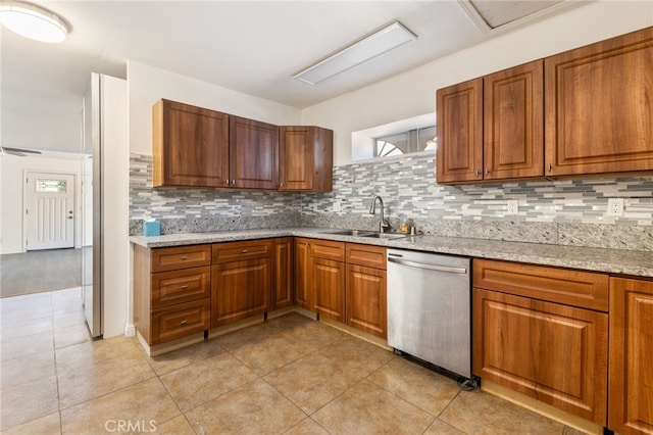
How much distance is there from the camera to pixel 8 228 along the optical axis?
6.75m

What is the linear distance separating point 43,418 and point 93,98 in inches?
95.9

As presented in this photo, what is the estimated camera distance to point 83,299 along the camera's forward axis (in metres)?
3.48

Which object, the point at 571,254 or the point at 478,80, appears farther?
the point at 478,80

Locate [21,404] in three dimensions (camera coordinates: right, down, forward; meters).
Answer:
(-1.81, 1.11, 1.73)

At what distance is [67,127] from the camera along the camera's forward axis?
4676 millimetres

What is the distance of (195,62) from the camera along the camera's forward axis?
107 inches

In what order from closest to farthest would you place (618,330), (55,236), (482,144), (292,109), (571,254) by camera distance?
(618,330), (571,254), (482,144), (292,109), (55,236)

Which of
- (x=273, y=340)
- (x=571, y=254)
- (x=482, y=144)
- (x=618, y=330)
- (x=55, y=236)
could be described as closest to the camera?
(x=618, y=330)

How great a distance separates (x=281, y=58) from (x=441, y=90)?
1.43 m

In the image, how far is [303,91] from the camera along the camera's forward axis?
3406 mm

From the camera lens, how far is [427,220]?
2.69 metres

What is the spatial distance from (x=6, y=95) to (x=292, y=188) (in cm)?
360

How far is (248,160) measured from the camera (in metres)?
3.12

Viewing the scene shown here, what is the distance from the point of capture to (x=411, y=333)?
6.96 ft

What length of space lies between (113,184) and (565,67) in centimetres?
354

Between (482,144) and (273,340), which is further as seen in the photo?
(273,340)

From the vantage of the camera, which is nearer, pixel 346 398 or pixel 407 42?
pixel 346 398

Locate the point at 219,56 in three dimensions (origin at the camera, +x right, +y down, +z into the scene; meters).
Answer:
(-0.96, -1.44, 2.61)

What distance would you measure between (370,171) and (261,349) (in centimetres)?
206

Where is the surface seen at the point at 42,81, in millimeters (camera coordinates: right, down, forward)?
(-3020, -1448, 3092)

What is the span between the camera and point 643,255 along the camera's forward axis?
158 cm

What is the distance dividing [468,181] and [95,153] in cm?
317
